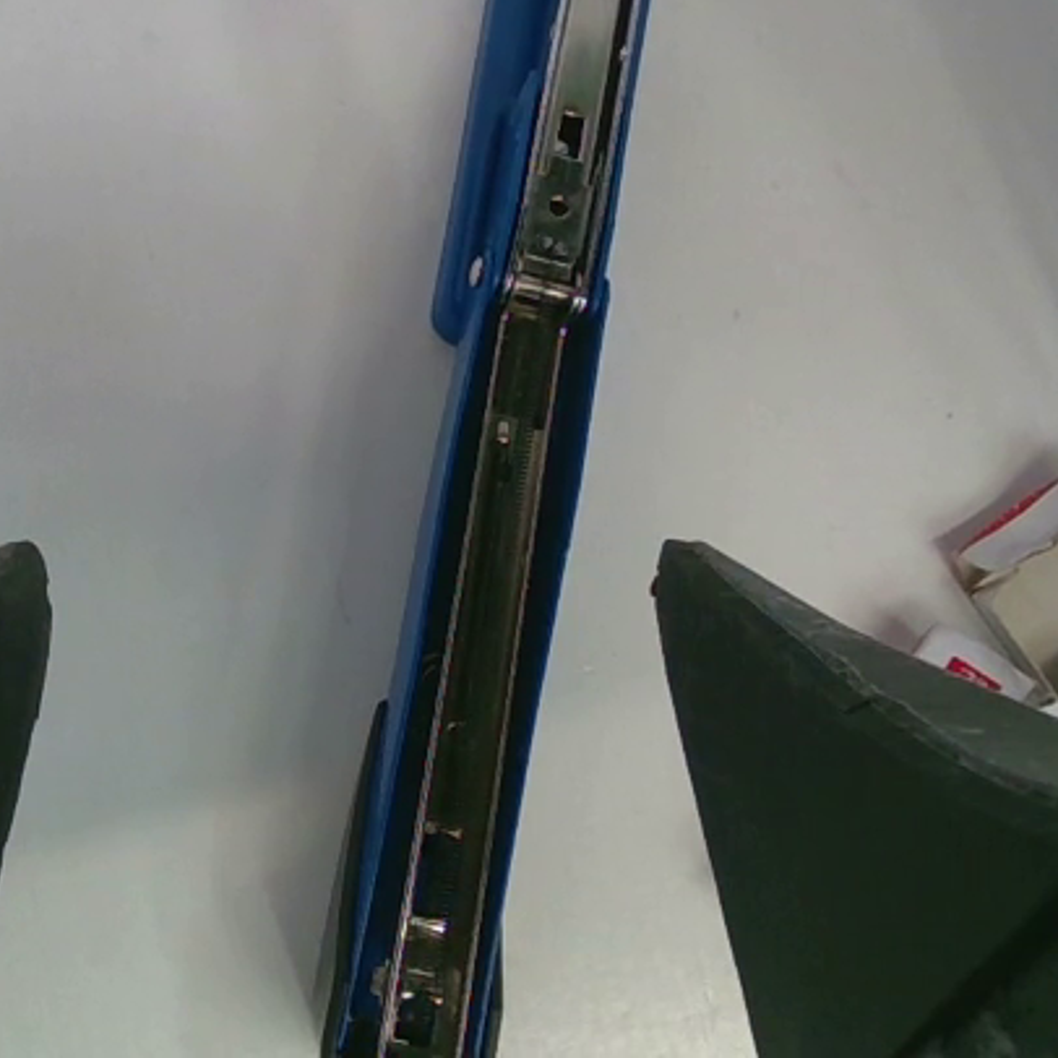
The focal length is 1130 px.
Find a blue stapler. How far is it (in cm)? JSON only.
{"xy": [501, 512], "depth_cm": 19.3}
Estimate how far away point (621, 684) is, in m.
0.216
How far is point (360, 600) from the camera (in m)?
0.211
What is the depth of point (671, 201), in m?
0.243
